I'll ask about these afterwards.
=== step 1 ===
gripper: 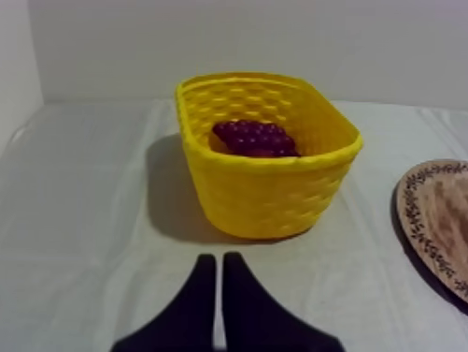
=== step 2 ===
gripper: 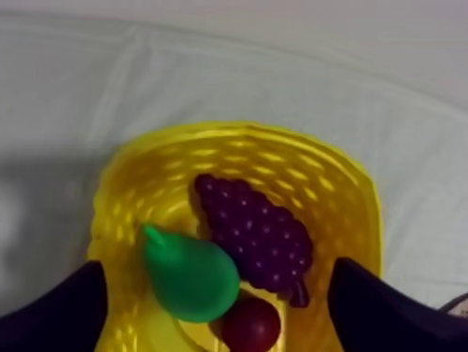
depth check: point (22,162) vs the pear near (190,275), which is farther Farther: point (22,162)
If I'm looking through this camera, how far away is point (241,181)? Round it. 31 cm, roughly.
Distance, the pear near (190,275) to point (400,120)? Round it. Just about 32 cm.
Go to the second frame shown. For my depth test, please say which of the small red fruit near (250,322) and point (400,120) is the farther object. Point (400,120) is more distant.
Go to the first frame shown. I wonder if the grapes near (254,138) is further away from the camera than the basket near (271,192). Yep
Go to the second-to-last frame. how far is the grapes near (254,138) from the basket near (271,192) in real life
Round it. It's about 16 cm.
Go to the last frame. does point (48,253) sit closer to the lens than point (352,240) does Nope
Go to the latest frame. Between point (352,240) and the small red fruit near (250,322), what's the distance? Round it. The distance is about 10 cm.
